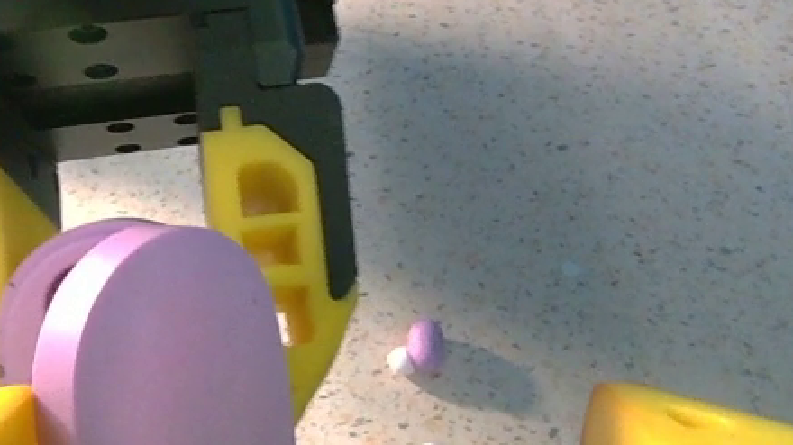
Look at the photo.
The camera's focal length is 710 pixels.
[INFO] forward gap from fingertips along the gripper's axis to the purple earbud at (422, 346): 16 cm
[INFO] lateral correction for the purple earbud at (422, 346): right
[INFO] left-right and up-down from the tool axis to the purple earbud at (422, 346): right: 5 cm, down: 13 cm
